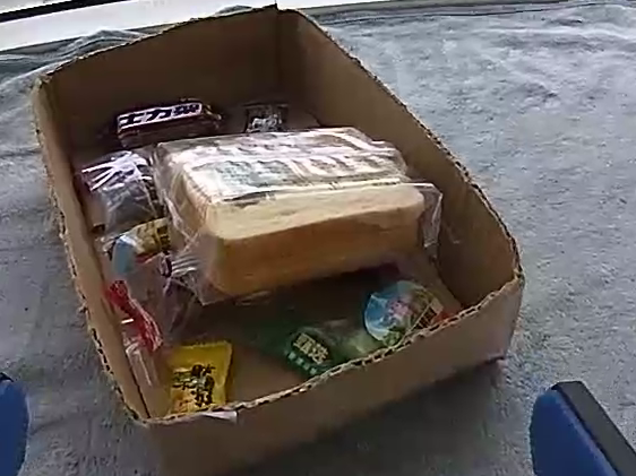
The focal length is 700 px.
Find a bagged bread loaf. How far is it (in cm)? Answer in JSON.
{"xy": [284, 208], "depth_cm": 28.6}
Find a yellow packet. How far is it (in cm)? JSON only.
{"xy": [197, 366], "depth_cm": 29.5}
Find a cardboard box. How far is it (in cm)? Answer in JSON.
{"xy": [259, 54], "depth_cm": 44.3}
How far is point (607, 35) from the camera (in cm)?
49.7
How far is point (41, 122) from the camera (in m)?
0.359
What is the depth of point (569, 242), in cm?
34.9
